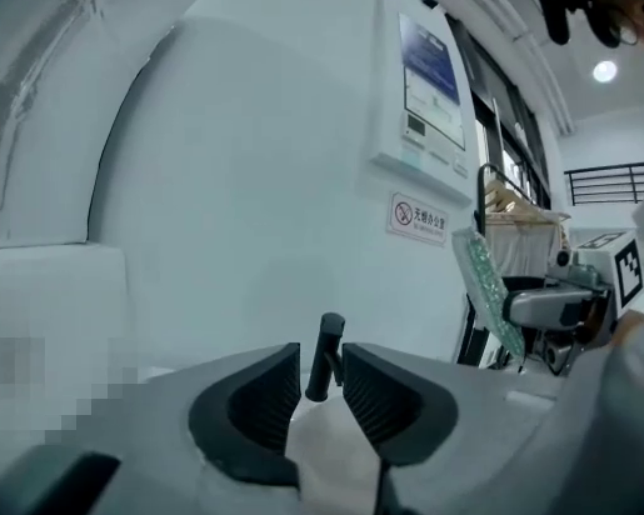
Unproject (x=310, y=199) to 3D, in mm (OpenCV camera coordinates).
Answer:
(-24, -127, 399)

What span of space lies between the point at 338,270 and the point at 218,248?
0.853 ft

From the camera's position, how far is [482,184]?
556mm

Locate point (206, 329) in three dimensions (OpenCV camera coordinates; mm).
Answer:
(-233, 147, 337)

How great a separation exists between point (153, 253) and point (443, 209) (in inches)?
30.61

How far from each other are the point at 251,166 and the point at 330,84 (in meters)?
0.31

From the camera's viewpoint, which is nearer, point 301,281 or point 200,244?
point 200,244

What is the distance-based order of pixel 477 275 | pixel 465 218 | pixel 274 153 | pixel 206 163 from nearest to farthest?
pixel 477 275 → pixel 206 163 → pixel 274 153 → pixel 465 218

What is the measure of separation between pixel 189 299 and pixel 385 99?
0.67 metres

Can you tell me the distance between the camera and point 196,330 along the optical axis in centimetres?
33.0

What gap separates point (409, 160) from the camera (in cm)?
43.1

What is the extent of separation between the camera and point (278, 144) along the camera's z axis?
362 mm

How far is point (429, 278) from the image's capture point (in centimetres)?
53.3

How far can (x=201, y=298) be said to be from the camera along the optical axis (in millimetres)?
333

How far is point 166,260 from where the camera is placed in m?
0.30

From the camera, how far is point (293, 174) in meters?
0.38

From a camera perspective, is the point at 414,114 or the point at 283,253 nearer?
the point at 283,253

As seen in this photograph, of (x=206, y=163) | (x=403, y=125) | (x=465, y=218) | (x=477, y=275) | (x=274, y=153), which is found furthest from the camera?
(x=465, y=218)

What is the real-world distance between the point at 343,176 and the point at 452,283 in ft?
1.67

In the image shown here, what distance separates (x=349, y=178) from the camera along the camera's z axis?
0.43 m

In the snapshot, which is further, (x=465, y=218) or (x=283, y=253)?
(x=465, y=218)

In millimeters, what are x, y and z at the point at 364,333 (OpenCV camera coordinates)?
(109, 195, 462)

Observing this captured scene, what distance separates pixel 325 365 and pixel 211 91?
60.9 cm
